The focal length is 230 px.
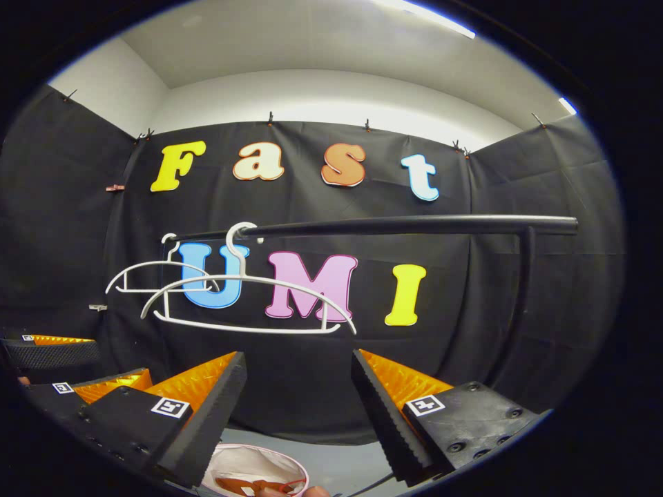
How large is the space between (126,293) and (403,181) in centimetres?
145.0

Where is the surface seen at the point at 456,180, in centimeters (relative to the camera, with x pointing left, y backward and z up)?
(-69.1, -101.1, 41.2)

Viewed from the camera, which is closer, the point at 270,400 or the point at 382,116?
the point at 270,400

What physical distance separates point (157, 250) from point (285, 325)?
27.32 inches

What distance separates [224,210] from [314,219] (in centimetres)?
38.3

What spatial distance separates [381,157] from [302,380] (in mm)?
1216

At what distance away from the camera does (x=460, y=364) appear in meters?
0.808

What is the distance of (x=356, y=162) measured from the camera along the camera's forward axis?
948 millimetres

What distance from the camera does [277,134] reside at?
3.020 ft

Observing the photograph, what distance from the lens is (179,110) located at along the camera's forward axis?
92.7 centimetres

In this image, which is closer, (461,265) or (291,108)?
(461,265)

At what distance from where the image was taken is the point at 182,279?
2.536 feet

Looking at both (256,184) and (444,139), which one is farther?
(444,139)

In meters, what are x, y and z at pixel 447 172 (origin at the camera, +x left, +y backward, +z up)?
(-0.638, -1.016, 0.460)

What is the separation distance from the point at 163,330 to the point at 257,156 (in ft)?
3.369

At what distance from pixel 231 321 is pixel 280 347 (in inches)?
9.47

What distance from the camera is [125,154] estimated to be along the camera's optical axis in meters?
0.724

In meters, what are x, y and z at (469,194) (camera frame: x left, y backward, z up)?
(-0.766, -1.005, 0.332)

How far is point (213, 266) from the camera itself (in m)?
0.802

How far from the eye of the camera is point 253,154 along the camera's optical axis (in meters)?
0.891

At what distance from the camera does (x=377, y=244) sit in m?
0.899
